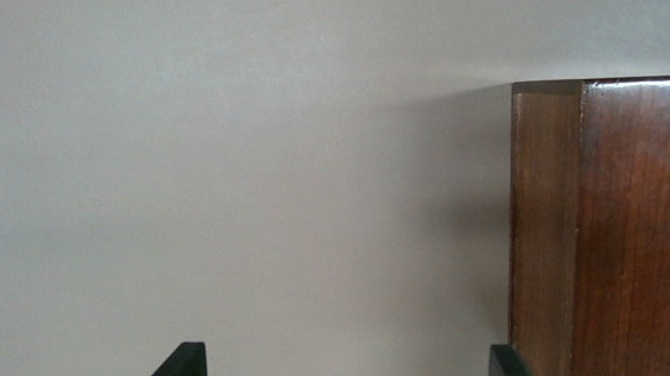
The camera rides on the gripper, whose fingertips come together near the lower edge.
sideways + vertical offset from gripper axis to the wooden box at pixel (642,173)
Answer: Right: 20.7 cm, up: 5.6 cm.
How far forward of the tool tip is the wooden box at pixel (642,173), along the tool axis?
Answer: 19.8 cm.
